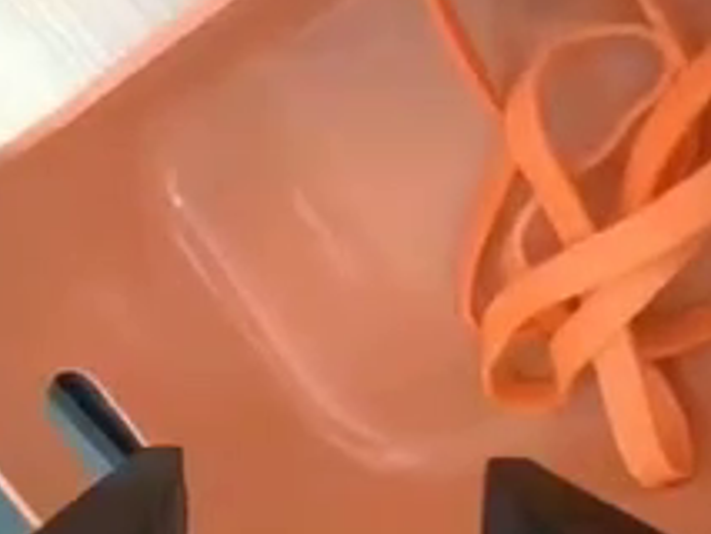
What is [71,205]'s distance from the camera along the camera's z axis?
0.171 m

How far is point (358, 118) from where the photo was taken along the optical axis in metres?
0.173

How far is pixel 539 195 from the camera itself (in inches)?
5.98

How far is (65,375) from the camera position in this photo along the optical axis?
0.558ft

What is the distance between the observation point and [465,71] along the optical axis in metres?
0.152

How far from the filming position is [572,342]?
15.9 cm

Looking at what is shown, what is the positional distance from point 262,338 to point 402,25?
0.066 meters

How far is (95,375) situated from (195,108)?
47mm

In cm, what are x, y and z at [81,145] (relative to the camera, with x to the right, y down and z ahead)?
(-4.2, -1.8, 16.1)

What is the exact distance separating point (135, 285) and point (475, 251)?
0.058 m

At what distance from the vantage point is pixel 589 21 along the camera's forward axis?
149 millimetres

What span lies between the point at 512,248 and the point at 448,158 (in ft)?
0.061

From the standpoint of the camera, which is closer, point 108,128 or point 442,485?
point 108,128

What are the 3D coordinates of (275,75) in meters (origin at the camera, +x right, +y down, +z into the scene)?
(-0.013, -0.030, 0.174)

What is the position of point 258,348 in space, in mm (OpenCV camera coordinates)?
(-18, 15, 199)

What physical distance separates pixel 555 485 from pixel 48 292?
0.319ft

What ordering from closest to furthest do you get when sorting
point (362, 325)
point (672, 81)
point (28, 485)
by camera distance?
point (672, 81)
point (28, 485)
point (362, 325)

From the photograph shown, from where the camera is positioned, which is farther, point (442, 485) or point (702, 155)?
point (442, 485)

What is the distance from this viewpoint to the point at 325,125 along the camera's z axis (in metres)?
0.176

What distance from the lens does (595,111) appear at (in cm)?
15.3

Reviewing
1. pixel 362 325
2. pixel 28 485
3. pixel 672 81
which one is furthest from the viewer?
pixel 362 325

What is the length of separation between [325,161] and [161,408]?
50 millimetres

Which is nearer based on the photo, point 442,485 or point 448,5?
point 448,5
